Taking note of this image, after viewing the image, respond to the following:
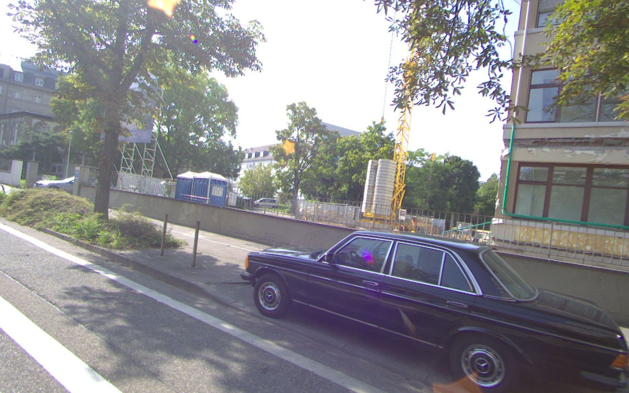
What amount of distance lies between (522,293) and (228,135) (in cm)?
3539

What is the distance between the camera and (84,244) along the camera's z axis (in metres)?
7.89

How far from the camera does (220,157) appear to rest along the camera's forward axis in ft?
135

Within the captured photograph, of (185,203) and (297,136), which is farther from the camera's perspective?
(297,136)

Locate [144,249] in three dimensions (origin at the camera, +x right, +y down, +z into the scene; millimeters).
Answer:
(-3995, 1198, 7942)

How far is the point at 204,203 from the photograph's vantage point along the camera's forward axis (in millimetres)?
14942

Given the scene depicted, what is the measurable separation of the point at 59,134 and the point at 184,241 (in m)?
38.7

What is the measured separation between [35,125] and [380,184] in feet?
139

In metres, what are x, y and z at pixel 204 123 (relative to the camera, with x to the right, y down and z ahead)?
(-10.75, -6.82, 33.26)

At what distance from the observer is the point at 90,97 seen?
942cm

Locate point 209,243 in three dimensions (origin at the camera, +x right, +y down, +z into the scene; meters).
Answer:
(-3.16, 1.37, 10.17)

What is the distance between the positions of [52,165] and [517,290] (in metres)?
53.1

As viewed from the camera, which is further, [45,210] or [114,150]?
[45,210]

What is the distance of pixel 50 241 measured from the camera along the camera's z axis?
809 cm

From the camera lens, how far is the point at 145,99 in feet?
30.7

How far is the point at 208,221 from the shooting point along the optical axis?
1295cm

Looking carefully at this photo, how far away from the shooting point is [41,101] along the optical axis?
63390 mm

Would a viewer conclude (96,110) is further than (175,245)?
Yes

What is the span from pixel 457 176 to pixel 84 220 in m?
66.3

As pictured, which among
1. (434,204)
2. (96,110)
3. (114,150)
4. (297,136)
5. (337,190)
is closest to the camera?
(114,150)

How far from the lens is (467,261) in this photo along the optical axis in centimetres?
359

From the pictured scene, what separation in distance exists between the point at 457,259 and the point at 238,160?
3939 centimetres

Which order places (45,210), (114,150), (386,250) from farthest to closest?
(45,210) → (114,150) → (386,250)
